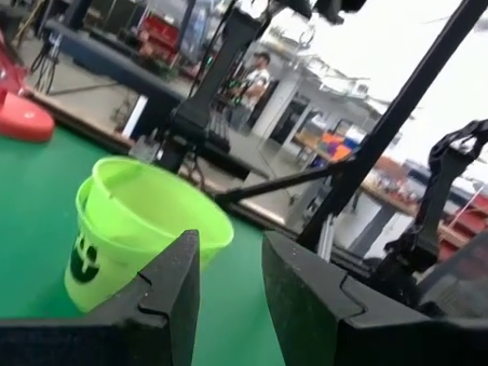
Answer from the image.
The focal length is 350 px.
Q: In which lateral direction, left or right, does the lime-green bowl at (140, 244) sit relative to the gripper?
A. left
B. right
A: A. left
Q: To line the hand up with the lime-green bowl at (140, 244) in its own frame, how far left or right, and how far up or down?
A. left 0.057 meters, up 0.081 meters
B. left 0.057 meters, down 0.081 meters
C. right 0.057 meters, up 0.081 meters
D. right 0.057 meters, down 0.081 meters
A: B. left 0.057 meters, down 0.081 meters
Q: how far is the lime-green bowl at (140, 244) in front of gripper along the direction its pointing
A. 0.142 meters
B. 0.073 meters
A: A. 0.142 meters
